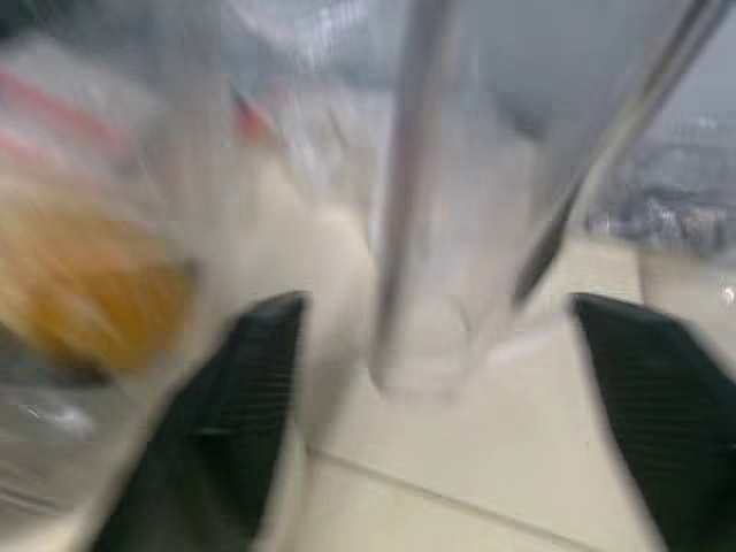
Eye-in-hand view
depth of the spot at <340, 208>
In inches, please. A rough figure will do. 14 inches
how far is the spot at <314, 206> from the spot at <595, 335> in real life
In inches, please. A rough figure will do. 11 inches
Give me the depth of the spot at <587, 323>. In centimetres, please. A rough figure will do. 10 centimetres
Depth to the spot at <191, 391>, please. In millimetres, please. 64 millimetres
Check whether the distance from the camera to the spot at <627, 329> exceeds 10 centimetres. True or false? false
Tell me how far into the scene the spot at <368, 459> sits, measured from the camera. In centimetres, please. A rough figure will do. 25 centimetres
